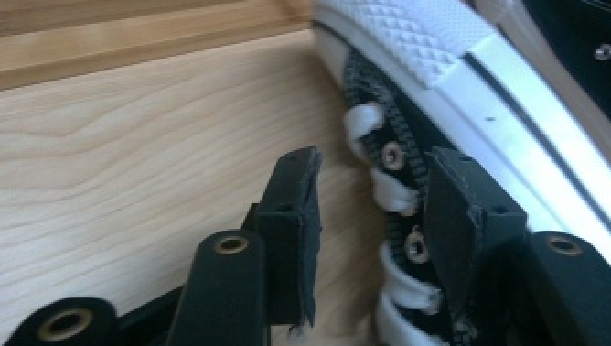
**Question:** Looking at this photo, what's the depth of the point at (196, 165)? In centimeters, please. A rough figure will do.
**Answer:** 17 cm.

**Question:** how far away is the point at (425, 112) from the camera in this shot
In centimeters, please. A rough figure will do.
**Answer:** 13 cm.

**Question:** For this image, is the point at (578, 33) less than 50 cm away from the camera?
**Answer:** Yes.

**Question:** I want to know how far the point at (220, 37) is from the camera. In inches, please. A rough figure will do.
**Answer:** 8 in.

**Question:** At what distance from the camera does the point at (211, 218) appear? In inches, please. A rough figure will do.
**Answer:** 6 in.

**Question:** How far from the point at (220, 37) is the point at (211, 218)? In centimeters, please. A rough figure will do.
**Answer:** 10 cm.

